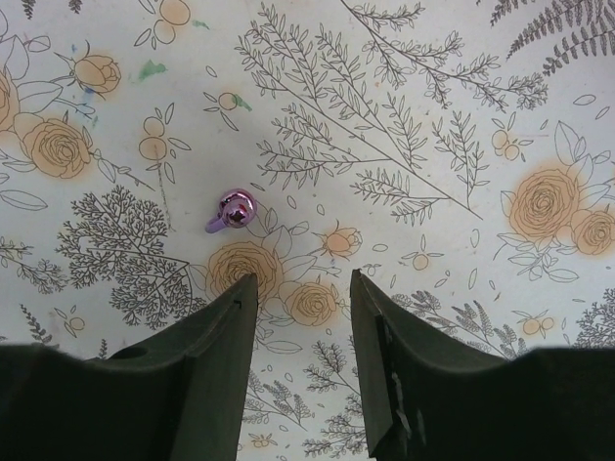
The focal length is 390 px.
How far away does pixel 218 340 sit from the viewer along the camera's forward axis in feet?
0.278

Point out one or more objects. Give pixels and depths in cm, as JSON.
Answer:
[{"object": "white tablecloth", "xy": [434, 111], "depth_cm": 19.3}, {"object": "glossy purple earbud", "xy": [234, 209], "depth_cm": 18.6}]

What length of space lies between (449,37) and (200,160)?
134 millimetres

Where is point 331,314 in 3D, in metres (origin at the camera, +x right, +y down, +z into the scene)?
(0.014, 0.047, 0.217)

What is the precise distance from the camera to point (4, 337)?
0.197m

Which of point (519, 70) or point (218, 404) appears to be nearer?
point (218, 404)

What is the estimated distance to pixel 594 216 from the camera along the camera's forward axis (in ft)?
0.724

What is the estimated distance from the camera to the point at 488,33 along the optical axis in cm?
18.6

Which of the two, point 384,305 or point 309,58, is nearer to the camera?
point 384,305

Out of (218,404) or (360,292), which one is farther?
(360,292)

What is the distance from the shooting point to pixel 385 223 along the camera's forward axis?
0.206 meters

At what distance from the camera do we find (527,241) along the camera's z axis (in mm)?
220

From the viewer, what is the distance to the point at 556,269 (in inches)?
8.94

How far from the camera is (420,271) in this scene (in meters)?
0.216

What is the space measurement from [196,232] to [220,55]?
85 millimetres

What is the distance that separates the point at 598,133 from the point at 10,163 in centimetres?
29.8

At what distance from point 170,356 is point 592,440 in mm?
63

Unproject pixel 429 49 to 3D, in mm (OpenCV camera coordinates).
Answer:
(59, -88, 185)
